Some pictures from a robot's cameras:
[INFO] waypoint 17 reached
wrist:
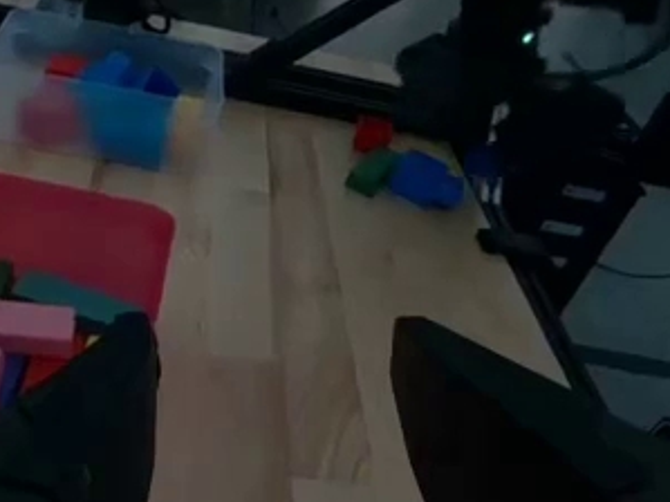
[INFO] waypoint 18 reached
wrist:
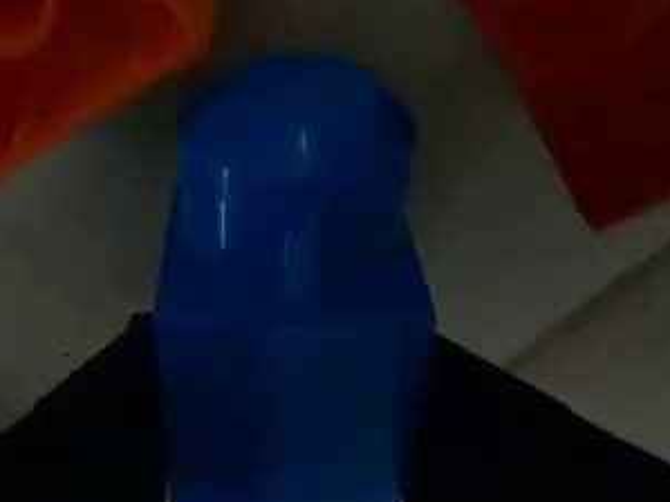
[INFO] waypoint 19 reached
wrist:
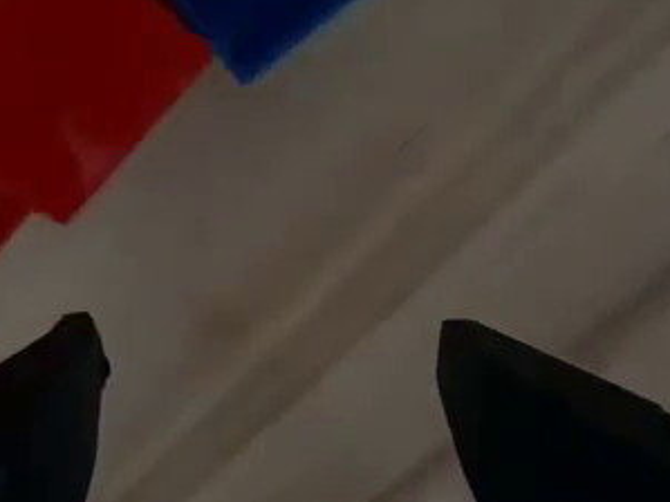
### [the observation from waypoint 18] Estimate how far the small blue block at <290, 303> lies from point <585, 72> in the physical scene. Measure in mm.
38 mm.

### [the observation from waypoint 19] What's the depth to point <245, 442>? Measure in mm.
196 mm.

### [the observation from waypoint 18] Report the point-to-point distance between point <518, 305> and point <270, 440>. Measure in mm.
52 mm.

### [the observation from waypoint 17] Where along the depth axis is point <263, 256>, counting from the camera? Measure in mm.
519 mm.

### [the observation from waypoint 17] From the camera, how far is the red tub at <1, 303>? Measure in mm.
361 mm.

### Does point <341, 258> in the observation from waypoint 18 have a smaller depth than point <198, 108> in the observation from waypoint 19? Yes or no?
Yes.

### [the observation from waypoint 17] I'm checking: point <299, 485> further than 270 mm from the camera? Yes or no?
Yes.

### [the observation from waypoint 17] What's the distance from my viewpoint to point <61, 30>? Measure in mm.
603 mm.

